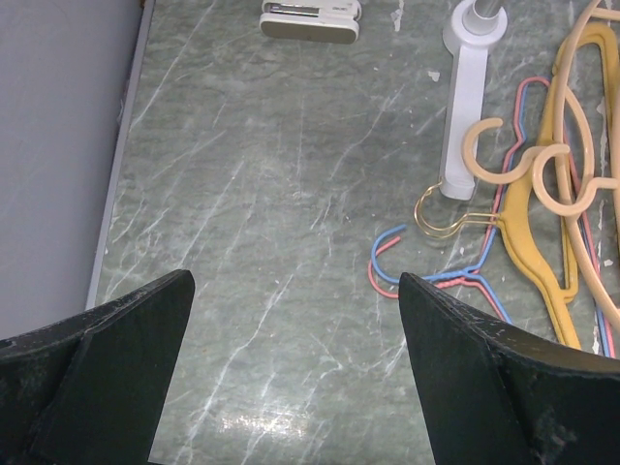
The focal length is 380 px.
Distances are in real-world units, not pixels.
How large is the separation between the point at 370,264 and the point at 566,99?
0.253 metres

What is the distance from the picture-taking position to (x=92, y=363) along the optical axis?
0.084m

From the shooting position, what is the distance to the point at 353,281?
1.259 feet

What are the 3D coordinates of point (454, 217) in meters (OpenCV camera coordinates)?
(0.149, -0.018, 0.387)

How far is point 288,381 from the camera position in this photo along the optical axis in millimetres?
375

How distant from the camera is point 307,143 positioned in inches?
15.89

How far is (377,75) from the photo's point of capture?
410mm

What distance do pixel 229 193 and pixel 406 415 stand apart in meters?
0.285

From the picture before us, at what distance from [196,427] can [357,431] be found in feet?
0.523

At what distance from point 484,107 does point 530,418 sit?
0.399 metres

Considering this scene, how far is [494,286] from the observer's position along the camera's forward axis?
377 millimetres

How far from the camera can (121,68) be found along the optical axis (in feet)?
1.394

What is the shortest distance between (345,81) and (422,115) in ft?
0.299

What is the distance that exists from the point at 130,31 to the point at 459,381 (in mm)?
495

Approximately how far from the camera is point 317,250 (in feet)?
1.277

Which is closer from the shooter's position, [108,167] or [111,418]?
[111,418]

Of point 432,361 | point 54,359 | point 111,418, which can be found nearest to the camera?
point 54,359

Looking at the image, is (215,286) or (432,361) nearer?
(432,361)

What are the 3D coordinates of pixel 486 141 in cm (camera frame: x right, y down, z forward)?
(18.7, -9.8, 39.6)

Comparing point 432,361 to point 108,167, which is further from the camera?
point 108,167

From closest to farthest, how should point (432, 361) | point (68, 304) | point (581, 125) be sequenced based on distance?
point (432, 361) < point (581, 125) < point (68, 304)

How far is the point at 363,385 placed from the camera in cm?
37.1

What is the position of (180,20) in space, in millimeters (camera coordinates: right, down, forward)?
(-146, -244, 428)
